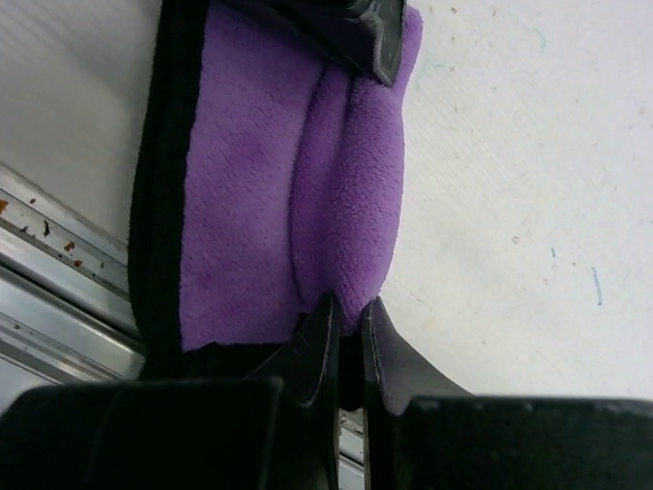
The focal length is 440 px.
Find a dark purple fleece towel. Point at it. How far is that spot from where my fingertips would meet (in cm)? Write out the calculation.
Where the fingertips would meet: pixel (351, 307), depth ~ 14.9 cm
Dark purple fleece towel: pixel (295, 159), depth ~ 16.7 cm
Ahead = object depth - fingertip depth = 16.7 - 14.9 = 1.8 cm
Right of the fingertips ~ -2.1 cm
Down from the fingertips ~ -5.3 cm
Distance = sqrt(ahead**2 + right**2 + down**2) = sqrt(1.8**2 + (-2.1)**2 + (-5.3)**2) = 6.0 cm
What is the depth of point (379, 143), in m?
0.156
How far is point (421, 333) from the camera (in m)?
0.204
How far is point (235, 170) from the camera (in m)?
0.161
